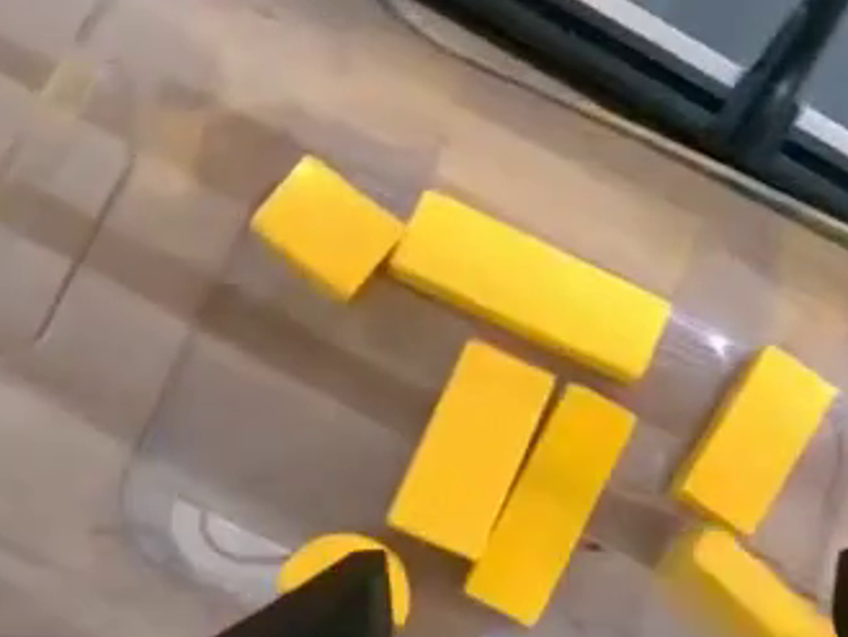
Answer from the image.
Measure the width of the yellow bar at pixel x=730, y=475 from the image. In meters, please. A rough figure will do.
About 0.03 meters across.
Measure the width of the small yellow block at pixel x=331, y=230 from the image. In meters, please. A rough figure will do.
About 0.04 meters across.
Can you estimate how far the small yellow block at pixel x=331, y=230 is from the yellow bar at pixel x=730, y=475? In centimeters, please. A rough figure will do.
My estimate is 15 centimeters.
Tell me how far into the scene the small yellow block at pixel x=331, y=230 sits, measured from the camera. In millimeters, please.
Maybe 262 millimeters.
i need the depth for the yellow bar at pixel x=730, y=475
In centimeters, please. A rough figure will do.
Maybe 28 centimeters.
